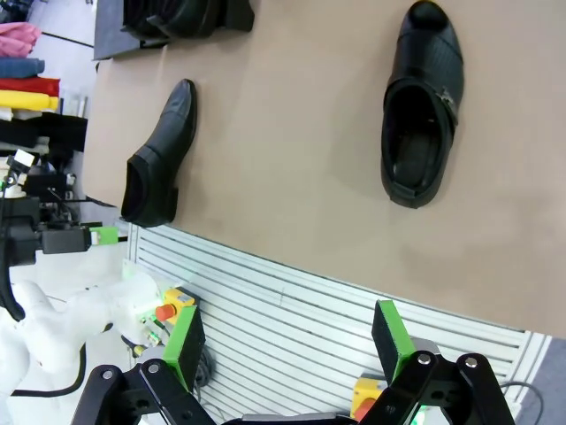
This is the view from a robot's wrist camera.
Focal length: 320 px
The range from the camera to the point at [170, 289] is 0.75 meters.
Of the point at [485, 231] and the point at [368, 170], the shallower in depth is the point at [485, 231].
The depth of the point at [165, 78] is 0.58 meters.
